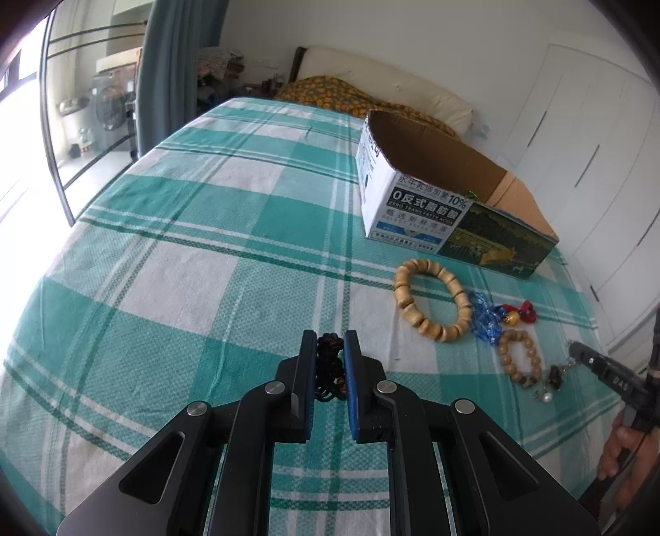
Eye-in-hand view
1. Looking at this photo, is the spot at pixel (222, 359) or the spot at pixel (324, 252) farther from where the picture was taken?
The spot at pixel (324, 252) sits farther back.
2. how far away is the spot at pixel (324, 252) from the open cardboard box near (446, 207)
13cm or so.
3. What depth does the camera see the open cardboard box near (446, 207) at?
The depth is 22cm.
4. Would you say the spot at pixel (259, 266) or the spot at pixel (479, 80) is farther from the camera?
The more distant is the spot at pixel (479, 80).
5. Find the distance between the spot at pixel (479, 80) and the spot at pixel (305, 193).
About 276cm.
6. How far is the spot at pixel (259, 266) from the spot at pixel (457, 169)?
approx 37cm
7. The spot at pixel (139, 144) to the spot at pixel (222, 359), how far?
Straight line: 177cm.
